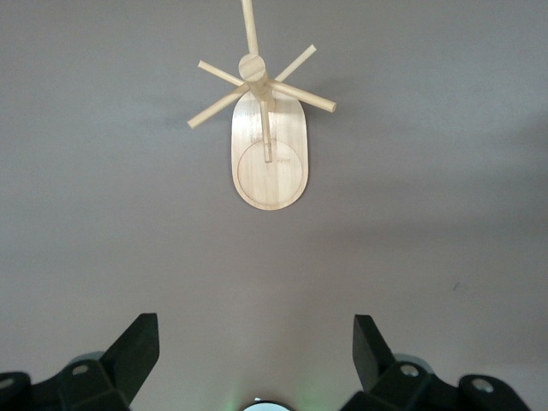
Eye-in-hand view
Q: Estimate how far the point at (360, 376) lies from the point at (68, 52) in the physical scene. (in cm)
A: 68.6 cm
Q: Straight-line distance, the rack @ (267, 154) to the point at (51, 143), in cm?
A: 44.6 cm
Q: Give me the depth of the point at (360, 376). (in cm)
A: 13.9 cm
